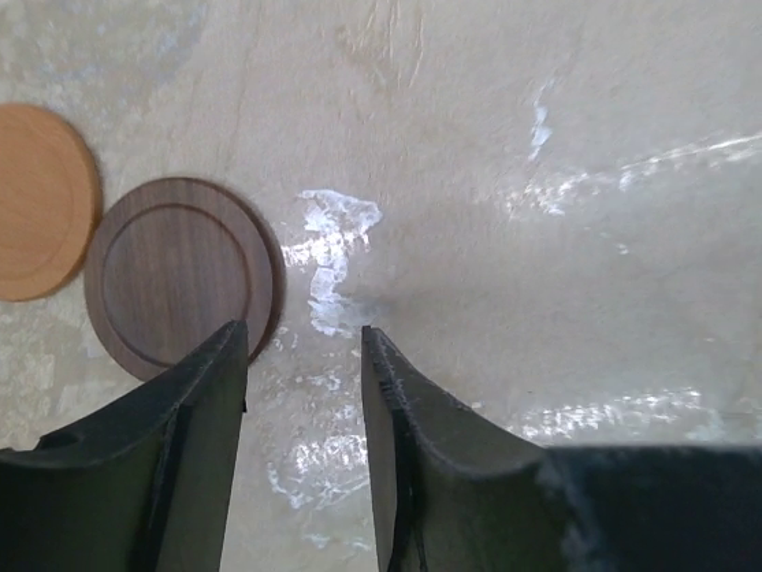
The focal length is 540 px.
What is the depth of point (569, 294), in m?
0.193
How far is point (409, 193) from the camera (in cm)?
20.6
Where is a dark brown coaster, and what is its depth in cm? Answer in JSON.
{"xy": [181, 275], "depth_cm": 22.2}
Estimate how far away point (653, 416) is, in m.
0.188
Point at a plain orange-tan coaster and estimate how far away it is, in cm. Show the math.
Pixel: (14, 200)
Edge pixels: (16, 103), (16, 301)
Span in pixels = 301 - 103 = 198 px
True span ≈ 9.0 cm
Depth = focal length · true span / span in pixels = 540 · 9.0 / 198 = 24.5 cm
